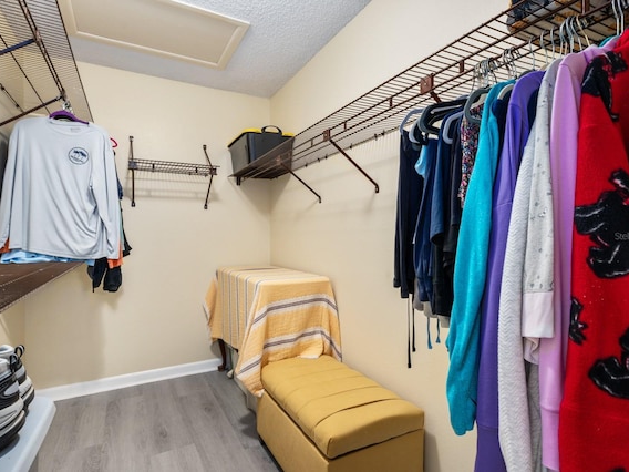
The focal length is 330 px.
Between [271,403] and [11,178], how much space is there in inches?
69.1

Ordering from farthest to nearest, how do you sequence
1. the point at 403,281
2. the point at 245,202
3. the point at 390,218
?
the point at 245,202, the point at 390,218, the point at 403,281

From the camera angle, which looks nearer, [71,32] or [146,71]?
[71,32]

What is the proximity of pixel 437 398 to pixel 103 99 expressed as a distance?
290cm

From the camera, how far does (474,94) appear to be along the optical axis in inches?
32.6

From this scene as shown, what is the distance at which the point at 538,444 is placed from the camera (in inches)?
26.7

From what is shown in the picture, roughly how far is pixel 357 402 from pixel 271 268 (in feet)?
4.64

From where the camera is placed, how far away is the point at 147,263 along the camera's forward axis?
259cm

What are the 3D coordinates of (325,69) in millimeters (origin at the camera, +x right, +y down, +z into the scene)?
(68, -1114, 2225)

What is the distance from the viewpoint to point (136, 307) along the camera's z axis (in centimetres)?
255

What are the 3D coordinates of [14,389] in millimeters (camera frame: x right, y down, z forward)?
(-663, 339, 710)

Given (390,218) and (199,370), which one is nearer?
(390,218)

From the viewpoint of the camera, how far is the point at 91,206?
74.1 inches

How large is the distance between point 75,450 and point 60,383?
782 millimetres

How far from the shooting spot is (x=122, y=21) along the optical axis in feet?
6.23

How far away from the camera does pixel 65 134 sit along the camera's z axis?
1.85 metres

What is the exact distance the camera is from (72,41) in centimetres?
208

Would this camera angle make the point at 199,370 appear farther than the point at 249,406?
Yes

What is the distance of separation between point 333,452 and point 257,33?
2256 mm

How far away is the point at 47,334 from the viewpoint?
7.51ft

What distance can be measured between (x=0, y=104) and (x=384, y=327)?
2.29 meters

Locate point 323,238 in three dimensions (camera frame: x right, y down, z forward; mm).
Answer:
(61, 19, 2228)

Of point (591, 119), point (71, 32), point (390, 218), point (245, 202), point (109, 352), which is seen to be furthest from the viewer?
point (245, 202)
